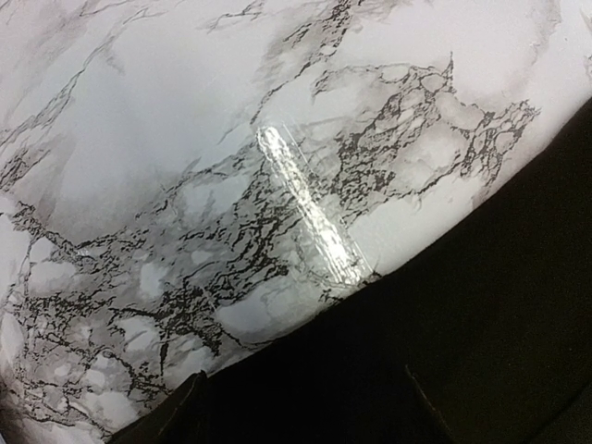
the surface at (398, 166) z-depth: 118 millimetres
the surface at (145, 191) depth from viewpoint: 112 millimetres
estimated depth of the surface at (120, 287): 111 millimetres
the surface at (332, 409) range from camera: 106 millimetres
est. distance the surface at (173, 243) to the surface at (530, 383): 175 millimetres
distance between the surface at (398, 166) and the surface at (332, 409): 99 millimetres
the surface at (173, 243) depth value: 113 millimetres
